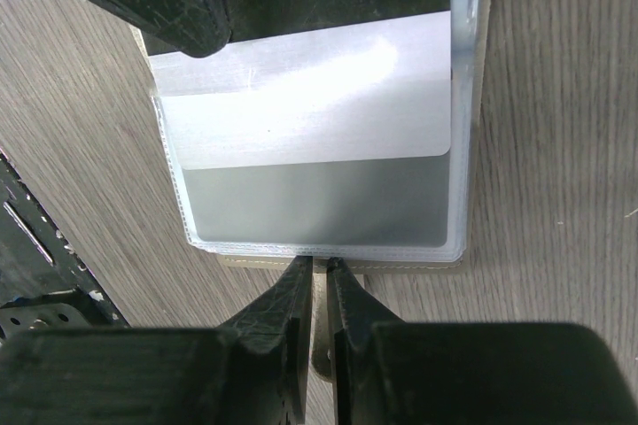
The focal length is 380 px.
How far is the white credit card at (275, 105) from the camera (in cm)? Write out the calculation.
Real span ≈ 8.6 cm
Edge pixels: (162, 120), (450, 82)
Apparent span = √((450 − 162)² + (120 − 82)²) = 290 px
Distance = focal length × real span / apparent span = 380 × 8.6 / 290 = 11.3 cm
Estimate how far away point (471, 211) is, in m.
0.132
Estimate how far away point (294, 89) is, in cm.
10.6
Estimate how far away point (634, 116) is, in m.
0.108
